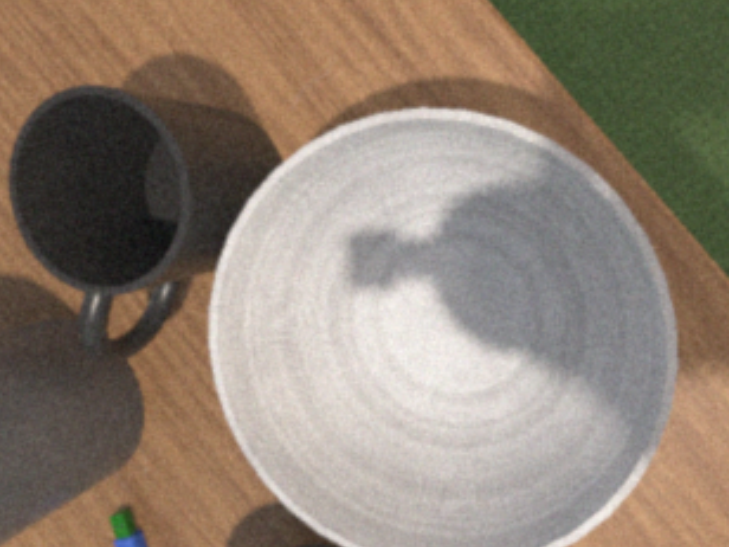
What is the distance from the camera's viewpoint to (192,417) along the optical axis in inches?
12.92

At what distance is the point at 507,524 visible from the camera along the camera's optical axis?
24.1cm

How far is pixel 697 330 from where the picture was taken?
0.254 m

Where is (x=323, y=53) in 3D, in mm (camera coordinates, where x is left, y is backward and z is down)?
(16, -285, -90)

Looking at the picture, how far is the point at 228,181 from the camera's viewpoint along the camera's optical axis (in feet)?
0.817

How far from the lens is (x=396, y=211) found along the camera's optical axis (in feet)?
0.891

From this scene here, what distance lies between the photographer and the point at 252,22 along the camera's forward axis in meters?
0.292

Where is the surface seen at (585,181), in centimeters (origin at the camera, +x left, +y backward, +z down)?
(-6.7, -20.4, -2.8)

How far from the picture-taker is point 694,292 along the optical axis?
25.3 centimetres

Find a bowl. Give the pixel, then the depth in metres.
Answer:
(443,342), 0.282 metres

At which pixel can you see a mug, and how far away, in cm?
(128, 197), 30.3 cm

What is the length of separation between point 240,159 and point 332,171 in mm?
39

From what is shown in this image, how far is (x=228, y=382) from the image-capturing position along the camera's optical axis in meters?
0.250
